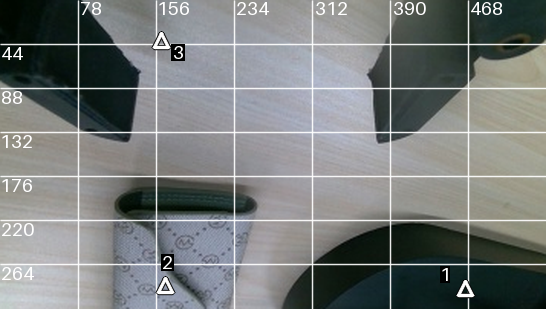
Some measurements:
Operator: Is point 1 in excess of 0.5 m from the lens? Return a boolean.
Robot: False
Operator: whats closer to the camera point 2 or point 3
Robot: Point 3.
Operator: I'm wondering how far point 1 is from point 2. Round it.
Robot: Around 0.25 m.
